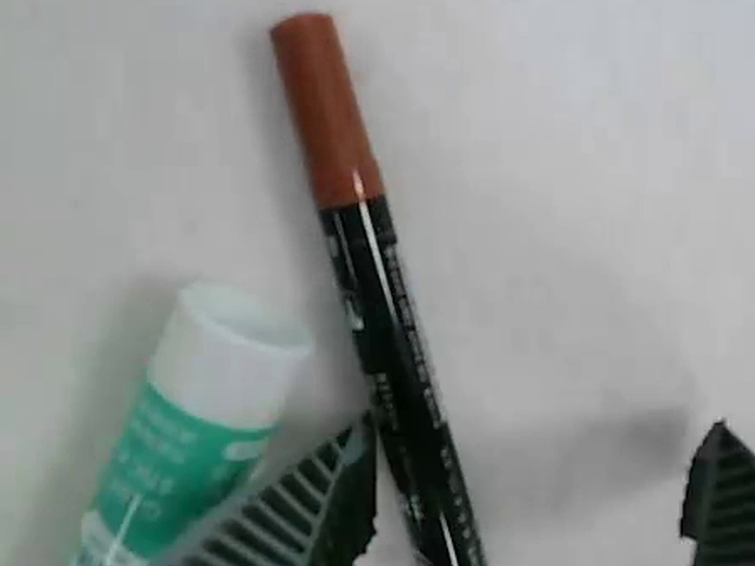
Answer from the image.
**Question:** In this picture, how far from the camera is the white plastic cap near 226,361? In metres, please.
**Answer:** 0.115 metres

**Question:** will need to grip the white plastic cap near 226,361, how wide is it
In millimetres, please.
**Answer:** 21 millimetres

